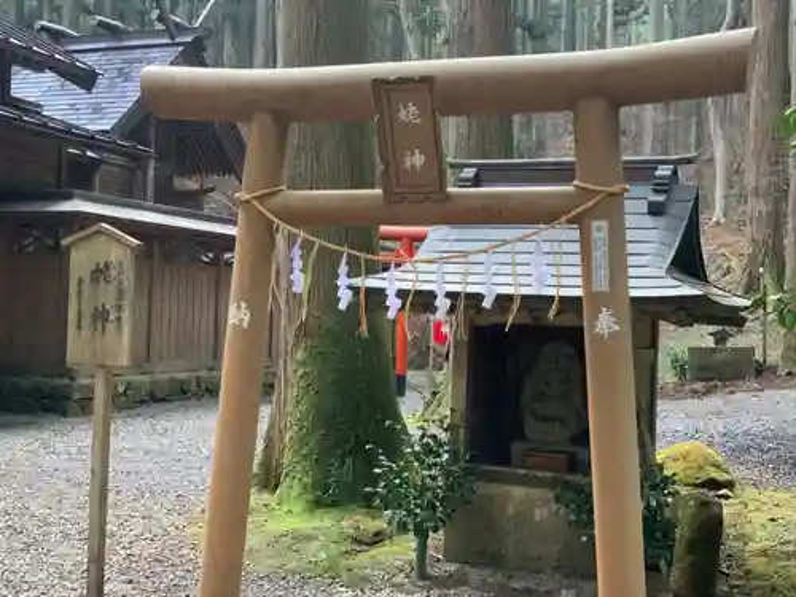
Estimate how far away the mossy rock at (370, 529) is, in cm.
591.4
